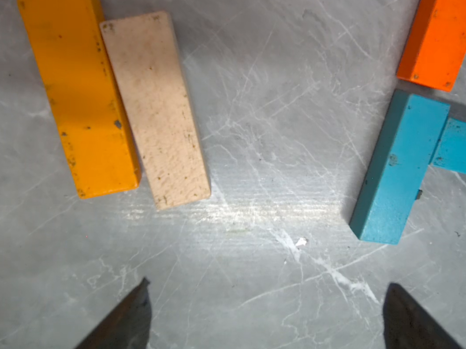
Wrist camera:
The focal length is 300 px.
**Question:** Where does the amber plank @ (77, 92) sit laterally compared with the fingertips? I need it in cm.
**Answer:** Just about 8.6 cm to the left.

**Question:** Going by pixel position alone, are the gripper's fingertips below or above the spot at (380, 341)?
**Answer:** In the frame, the gripper's fingertips are above the spot at (380, 341).

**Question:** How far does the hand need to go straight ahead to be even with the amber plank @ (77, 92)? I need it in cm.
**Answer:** 6.4 cm in the pointing direction.

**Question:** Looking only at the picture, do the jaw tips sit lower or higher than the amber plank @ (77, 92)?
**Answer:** In the picture, the jaw tips appear lower than the amber plank @ (77, 92).

